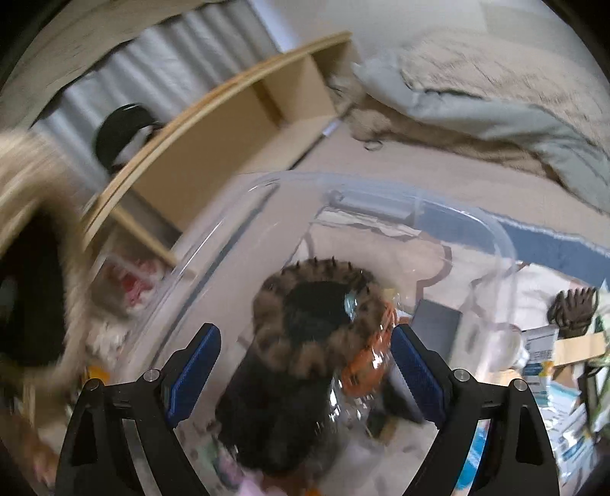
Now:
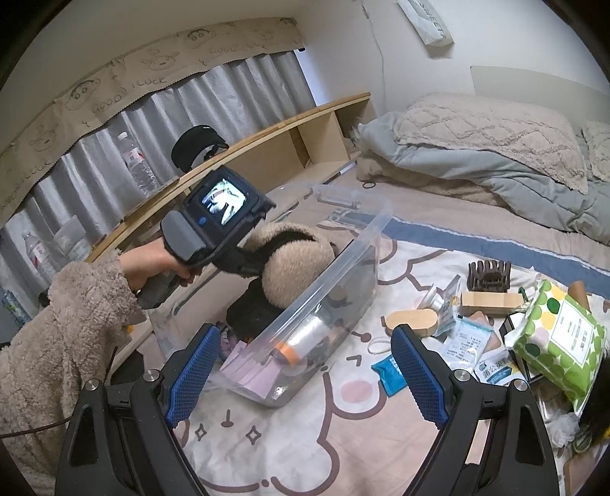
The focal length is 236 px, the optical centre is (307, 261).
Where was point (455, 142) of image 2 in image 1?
[493, 91]
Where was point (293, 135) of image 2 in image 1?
[258, 90]
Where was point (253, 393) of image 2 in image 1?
out of view
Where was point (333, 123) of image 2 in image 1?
[309, 68]
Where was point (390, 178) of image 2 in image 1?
[402, 135]
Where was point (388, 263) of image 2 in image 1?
[441, 286]
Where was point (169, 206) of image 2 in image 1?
[102, 235]
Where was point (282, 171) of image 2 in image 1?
[250, 139]
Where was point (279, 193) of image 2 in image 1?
[251, 197]
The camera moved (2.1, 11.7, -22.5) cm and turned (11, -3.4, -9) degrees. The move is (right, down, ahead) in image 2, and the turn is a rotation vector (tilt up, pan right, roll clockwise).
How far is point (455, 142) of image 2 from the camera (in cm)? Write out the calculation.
Match in image 1: (493, 91)
Lens distortion: too large to triangulate
Depth ≈ 53.3 cm
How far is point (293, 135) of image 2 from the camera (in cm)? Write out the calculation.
Match in image 1: (258, 90)
Lens distortion: too large to triangulate
Depth ≈ 105.5 cm
